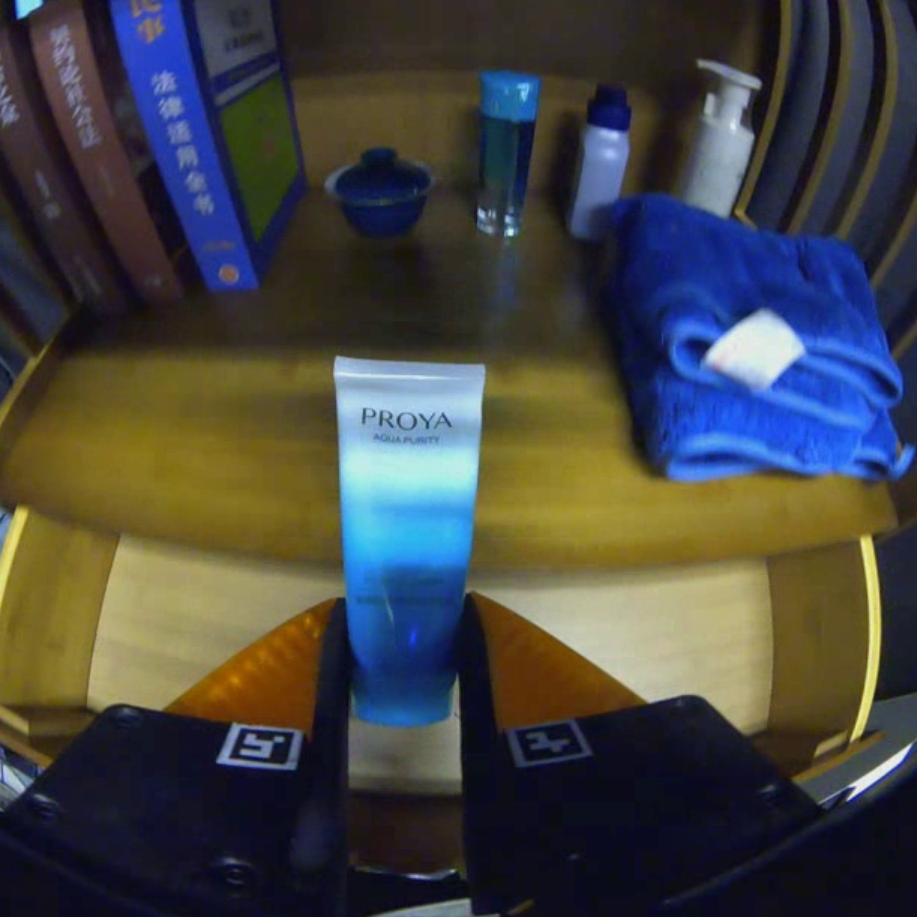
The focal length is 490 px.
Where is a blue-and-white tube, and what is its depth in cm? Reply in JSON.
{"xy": [407, 502], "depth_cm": 10.8}
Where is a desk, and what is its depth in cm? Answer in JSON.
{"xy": [185, 426], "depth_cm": 23.7}
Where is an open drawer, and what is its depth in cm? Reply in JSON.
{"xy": [185, 622], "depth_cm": 27.2}
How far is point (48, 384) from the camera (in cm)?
25.9
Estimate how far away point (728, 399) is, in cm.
17.3
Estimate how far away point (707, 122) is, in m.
0.230
